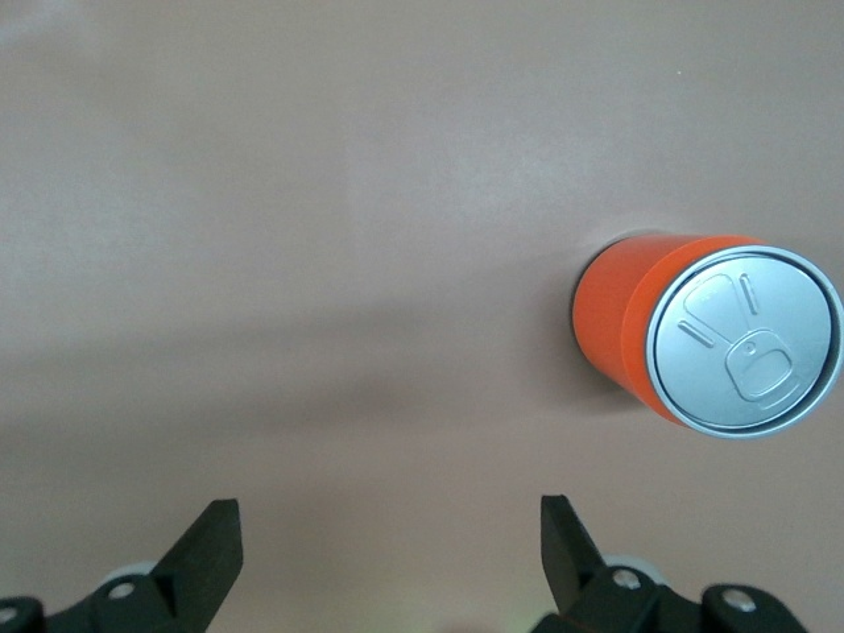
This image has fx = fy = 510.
The can is on the left or the right of the end effector?

right

Please report the up or down distance, in the wrist camera image, between the gripper's pointing line and the can. Use centimetres.

up: 2 cm

Is the can still farther away than 10 cm along the line the tool tip is pointing?

yes

